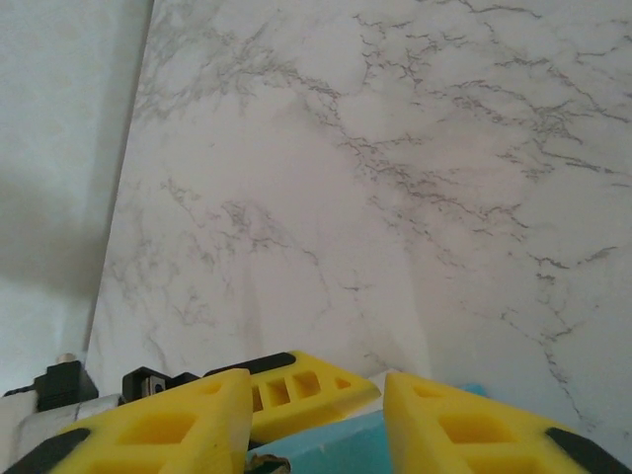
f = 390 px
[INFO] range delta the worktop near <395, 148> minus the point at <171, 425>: 6.0 in.
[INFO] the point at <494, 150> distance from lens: 7.3 in.
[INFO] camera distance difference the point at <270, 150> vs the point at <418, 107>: 3.6 in.
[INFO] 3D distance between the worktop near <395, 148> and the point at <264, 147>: 5.0 in.
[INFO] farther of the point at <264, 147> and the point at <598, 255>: The point at <264, 147>.
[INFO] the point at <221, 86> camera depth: 14.7 in.
